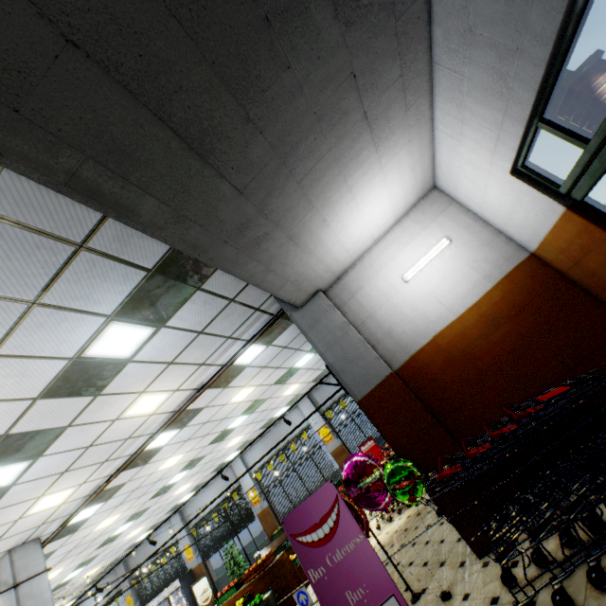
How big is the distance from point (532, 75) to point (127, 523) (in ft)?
57.0

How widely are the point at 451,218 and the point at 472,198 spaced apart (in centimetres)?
45

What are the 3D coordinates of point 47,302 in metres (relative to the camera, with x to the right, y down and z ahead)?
(-2.95, -0.01, 3.51)

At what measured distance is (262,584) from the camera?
7242mm

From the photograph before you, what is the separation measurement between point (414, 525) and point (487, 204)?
6.11m

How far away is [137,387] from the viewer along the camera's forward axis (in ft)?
19.2

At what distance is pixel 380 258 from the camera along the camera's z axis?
5113mm

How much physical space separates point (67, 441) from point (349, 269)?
6.20 metres

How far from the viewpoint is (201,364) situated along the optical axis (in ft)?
21.9

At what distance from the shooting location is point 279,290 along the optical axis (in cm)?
441

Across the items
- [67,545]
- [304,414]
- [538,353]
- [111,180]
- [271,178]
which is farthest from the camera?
[304,414]

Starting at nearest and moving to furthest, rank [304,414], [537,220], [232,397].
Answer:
[537,220], [232,397], [304,414]

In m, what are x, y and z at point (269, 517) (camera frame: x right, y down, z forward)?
(-1.66, 10.58, 14.95)

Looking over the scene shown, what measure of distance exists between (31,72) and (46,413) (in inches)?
205

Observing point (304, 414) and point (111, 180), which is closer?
point (111, 180)

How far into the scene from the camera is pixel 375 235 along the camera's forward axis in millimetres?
4984

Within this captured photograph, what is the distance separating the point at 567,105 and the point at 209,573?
22.4m

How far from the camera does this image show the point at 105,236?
3354mm

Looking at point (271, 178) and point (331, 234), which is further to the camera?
point (331, 234)

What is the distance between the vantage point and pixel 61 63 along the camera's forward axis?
5.04 feet

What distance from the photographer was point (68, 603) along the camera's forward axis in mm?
17406

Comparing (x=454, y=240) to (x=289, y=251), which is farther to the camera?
(x=454, y=240)

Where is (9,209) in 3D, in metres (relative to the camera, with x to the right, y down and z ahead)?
(-2.58, -0.82, 2.67)
